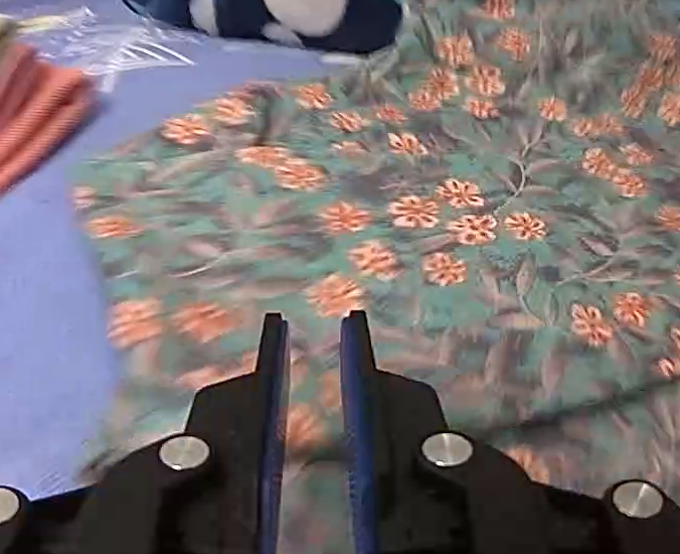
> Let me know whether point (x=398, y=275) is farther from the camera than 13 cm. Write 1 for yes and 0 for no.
1
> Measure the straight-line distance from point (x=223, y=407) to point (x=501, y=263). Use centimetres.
approximately 16.8 cm
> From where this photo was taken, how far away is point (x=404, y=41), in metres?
approximately 0.323 m
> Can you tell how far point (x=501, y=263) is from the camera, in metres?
approximately 0.241 m
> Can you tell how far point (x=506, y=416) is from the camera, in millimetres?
approximately 192 mm
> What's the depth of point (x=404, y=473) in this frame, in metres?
approximately 0.084 m
